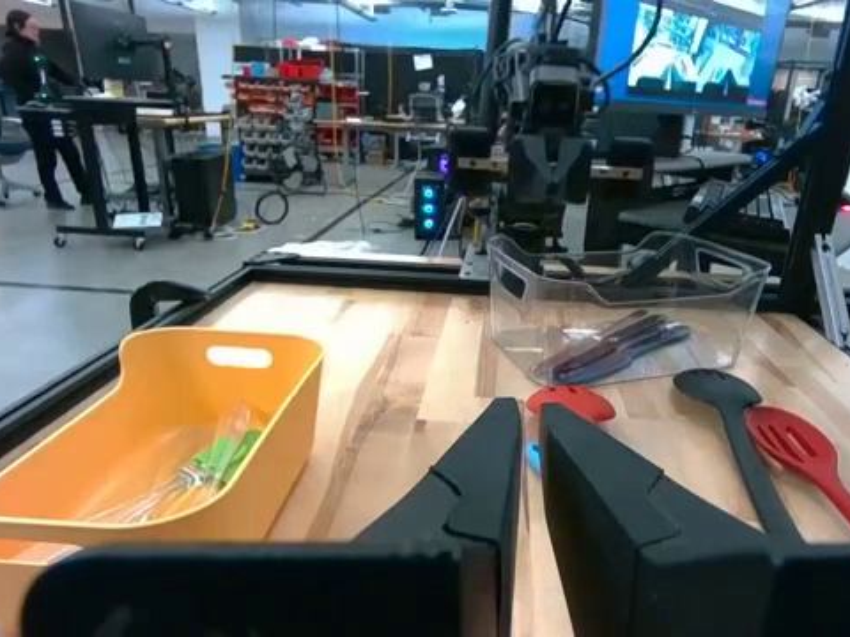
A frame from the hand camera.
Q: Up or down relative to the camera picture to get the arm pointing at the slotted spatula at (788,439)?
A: down
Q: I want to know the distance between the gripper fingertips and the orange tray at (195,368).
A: 37.9 centimetres
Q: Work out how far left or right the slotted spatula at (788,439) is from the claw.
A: right 22.8 centimetres
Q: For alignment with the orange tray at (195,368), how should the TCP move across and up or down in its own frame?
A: left 21.9 centimetres; down 12.0 centimetres
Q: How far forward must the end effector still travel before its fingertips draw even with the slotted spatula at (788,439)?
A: 28.6 centimetres
